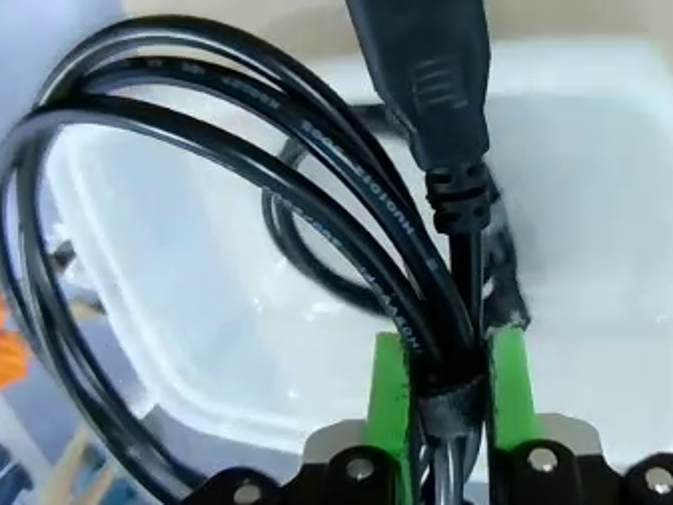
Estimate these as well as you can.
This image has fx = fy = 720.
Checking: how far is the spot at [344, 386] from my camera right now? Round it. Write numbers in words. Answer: Forty-five centimetres.
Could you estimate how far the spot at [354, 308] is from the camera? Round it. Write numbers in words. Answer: Forty-seven centimetres.
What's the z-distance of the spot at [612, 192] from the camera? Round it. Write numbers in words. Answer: Thirty-six centimetres.
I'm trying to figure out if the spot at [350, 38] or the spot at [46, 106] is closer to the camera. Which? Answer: The spot at [46, 106].
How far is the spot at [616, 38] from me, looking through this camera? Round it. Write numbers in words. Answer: Thirty-two centimetres.
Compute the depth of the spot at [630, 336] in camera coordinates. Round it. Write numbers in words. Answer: Forty-one centimetres.
